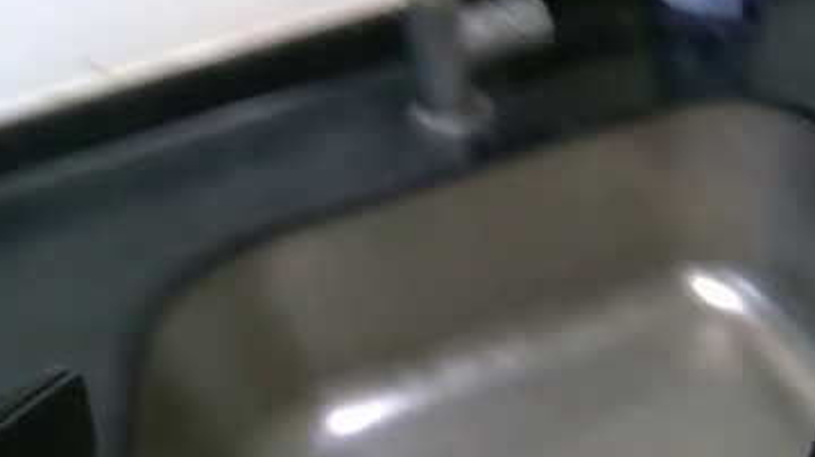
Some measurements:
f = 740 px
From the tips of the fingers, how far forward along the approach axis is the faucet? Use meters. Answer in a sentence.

The remaining forward travel before the fingers are even with the faucet is 0.385 meters.

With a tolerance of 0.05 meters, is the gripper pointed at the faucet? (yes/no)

No

